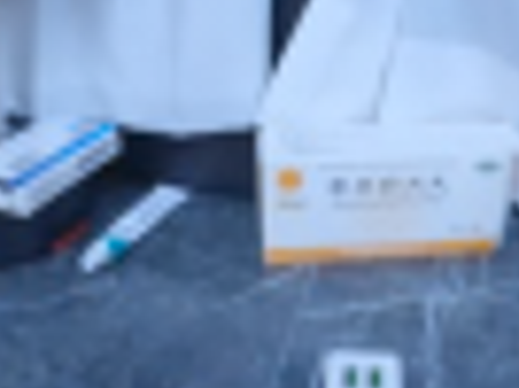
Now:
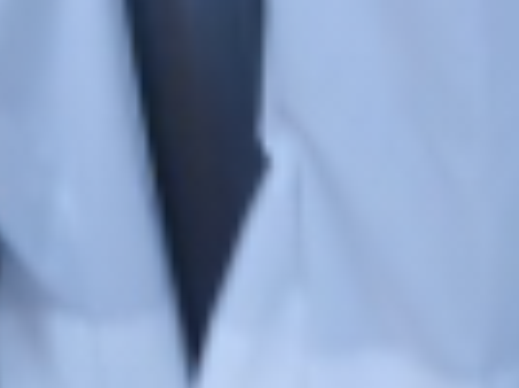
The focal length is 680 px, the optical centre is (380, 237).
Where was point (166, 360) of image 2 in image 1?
[254, 27]
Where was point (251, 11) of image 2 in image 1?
out of view
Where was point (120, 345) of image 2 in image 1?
[207, 6]
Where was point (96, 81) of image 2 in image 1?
out of view
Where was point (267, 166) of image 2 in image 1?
out of view
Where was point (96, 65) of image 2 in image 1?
out of view
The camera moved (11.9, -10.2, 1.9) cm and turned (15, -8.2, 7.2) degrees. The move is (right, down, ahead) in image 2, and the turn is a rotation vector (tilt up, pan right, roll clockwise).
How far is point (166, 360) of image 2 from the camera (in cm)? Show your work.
Same point in image 1: (254, 27)
Lens distortion: too large to triangulate
Estimated depth ≈ 45.4 cm
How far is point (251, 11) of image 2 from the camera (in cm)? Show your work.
Same point in image 1: out of view, so can't triangulate
Estimated depth ≈ 41.5 cm
